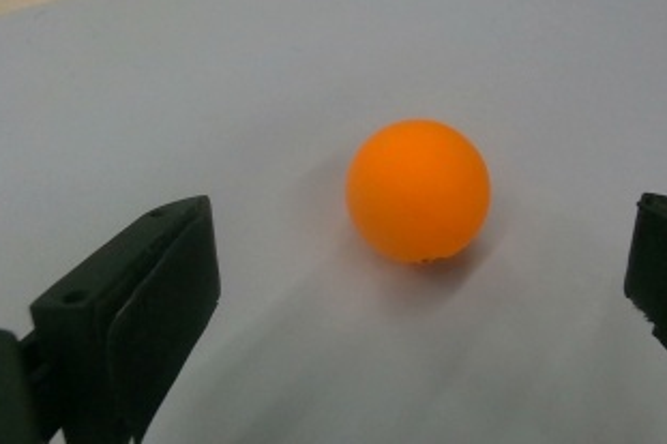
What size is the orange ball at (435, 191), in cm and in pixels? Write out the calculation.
Actual size ≈ 3.8 cm
Opposite edges: (346, 191), (490, 191)
Size in pixels = 490 - 346 = 144 px
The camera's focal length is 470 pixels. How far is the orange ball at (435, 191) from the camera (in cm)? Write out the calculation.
Distance from the camera = focal length * actual size / size in pixels = 470 * 3.8 / 144 = 12.4 cm
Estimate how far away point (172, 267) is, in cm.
7.3
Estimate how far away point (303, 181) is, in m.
0.156
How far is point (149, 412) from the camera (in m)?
0.068
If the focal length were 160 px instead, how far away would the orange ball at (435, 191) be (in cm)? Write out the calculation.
Distance from the camera = focal length * actual size / size in pixels = 160 * 3.8 / 144 = 4.2 cm
